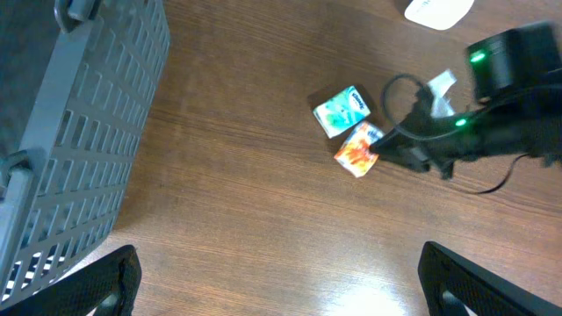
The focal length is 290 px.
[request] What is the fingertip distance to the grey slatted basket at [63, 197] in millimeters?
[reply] Approx. 231 millimetres
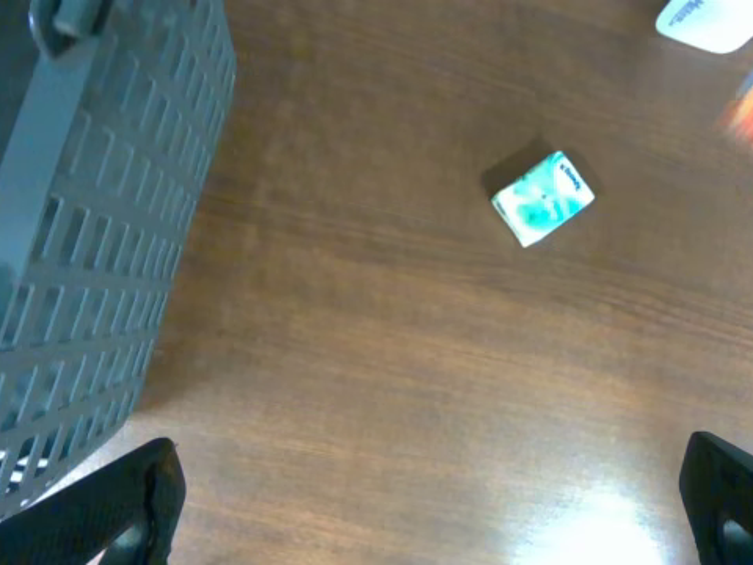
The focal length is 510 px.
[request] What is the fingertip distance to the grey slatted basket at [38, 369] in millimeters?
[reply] Approx. 233 millimetres
